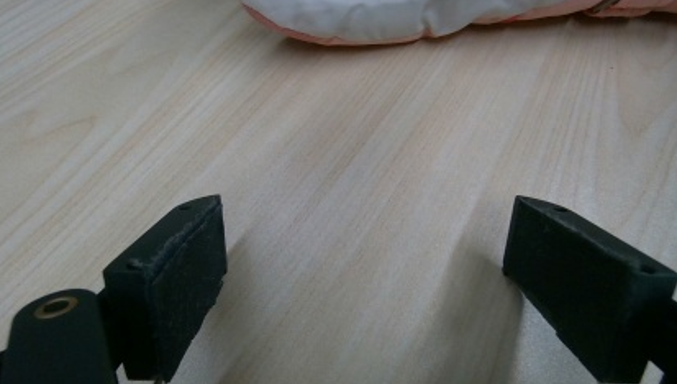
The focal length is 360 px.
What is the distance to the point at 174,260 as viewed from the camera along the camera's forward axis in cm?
6.5

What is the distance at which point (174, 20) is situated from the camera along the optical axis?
6.02 inches

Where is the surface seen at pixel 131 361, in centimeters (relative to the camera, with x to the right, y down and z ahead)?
(-3.6, 3.0, 6.1)

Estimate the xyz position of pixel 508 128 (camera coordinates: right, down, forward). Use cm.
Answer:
(6.2, -2.3, 12.9)

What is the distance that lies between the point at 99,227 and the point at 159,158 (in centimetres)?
2.9

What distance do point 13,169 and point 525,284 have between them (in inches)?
6.27

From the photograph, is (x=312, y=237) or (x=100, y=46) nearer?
(x=312, y=237)

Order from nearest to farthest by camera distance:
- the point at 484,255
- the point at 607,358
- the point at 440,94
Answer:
the point at 607,358
the point at 484,255
the point at 440,94

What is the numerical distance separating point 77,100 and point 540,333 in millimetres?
173

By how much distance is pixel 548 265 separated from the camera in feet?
0.246

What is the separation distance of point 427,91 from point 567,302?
0.090 metres

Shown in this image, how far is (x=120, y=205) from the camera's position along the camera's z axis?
0.112 meters

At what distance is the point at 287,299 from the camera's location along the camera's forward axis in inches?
3.93

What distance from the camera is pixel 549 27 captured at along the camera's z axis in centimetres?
15.5

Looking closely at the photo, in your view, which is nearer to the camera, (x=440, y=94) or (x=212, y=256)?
(x=212, y=256)

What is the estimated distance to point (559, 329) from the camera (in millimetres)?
73

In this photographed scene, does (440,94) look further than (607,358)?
Yes

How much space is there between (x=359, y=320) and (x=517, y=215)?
0.160 feet

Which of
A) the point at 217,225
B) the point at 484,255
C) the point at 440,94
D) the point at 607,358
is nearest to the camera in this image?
the point at 607,358

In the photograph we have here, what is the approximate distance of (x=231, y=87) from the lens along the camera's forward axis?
136 millimetres

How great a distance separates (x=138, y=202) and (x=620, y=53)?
0.194 metres

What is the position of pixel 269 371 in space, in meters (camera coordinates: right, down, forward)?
(-0.018, 0.046, 0.091)

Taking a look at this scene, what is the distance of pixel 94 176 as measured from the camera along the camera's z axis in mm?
117
